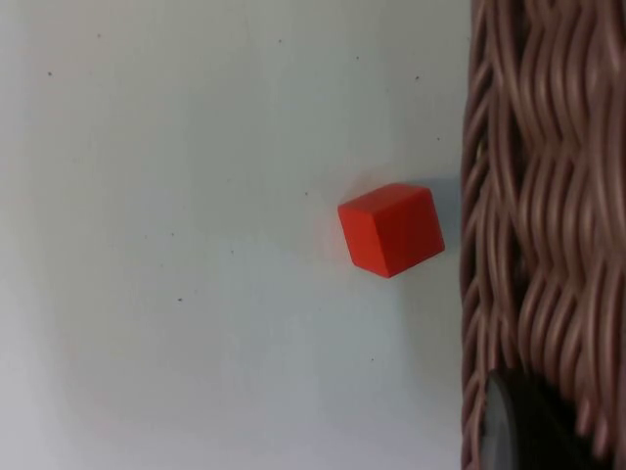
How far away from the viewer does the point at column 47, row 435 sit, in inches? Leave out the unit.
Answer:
8.6
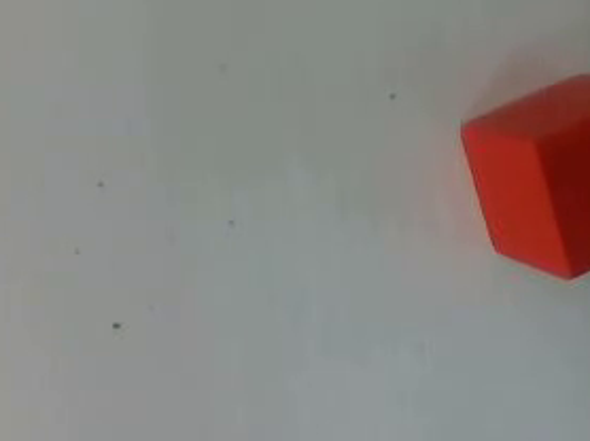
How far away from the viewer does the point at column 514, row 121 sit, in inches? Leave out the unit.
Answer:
9.6
